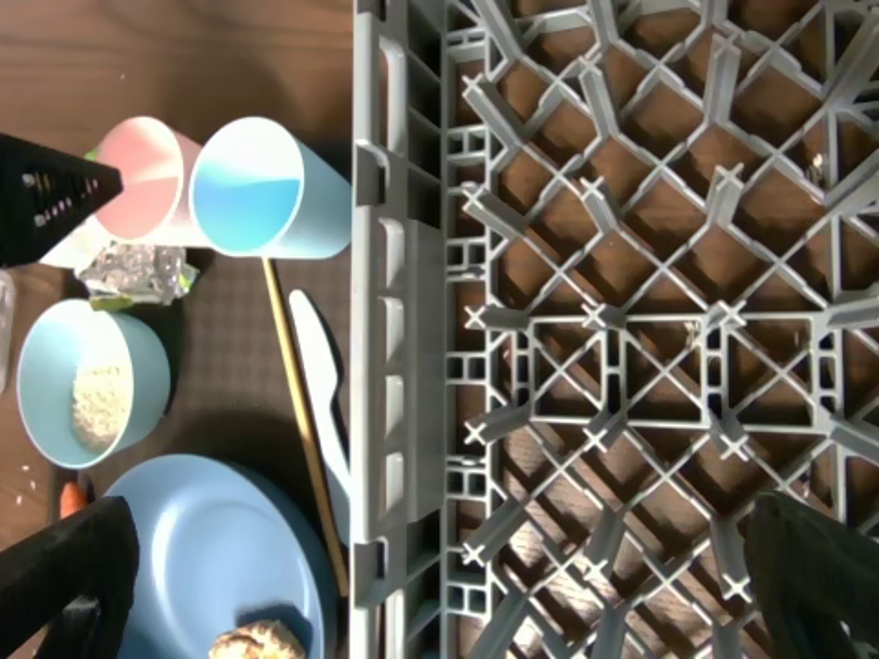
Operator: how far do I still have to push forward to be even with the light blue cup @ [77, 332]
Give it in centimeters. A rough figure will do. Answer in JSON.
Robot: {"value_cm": 33}
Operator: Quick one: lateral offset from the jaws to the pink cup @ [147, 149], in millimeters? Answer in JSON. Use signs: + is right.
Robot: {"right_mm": -182}
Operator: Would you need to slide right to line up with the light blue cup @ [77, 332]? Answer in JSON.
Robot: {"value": false}
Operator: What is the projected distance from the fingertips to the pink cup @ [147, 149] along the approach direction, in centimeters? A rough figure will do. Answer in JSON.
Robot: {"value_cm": 30}
